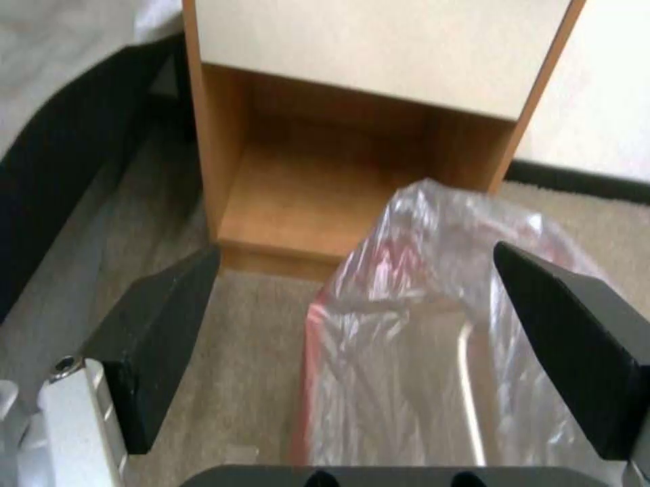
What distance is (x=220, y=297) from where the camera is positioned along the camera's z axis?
1.736ft

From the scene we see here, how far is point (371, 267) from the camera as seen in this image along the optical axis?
251 mm

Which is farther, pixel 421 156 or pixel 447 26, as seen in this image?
pixel 421 156

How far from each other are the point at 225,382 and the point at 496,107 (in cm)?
42.9

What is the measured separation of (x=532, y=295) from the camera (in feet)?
0.343

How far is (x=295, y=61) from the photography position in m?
0.362

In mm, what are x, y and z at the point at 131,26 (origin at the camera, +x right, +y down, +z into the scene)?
(-212, -179, 360)

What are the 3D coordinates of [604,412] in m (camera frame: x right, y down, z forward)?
(0.067, 0.031, 0.079)

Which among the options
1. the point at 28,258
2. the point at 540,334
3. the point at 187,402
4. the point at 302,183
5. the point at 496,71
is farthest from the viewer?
the point at 302,183

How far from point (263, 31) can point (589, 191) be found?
0.829 meters

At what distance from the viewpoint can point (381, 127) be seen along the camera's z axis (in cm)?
73.4

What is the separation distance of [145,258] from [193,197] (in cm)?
12.7

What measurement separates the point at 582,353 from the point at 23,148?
0.356 m

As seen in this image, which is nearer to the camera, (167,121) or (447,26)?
(447,26)

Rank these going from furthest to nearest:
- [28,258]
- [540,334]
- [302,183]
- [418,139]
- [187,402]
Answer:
[418,139] > [302,183] > [187,402] > [28,258] > [540,334]

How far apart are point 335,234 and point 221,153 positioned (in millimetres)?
206

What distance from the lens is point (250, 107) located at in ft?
2.226

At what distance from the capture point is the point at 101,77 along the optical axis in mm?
339

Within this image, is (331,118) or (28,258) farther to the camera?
(331,118)

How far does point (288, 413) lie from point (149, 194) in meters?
0.411

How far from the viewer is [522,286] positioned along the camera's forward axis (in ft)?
0.360

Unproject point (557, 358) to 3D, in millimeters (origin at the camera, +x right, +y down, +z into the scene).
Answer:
(67, 25, 94)

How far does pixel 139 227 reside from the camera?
0.581 meters
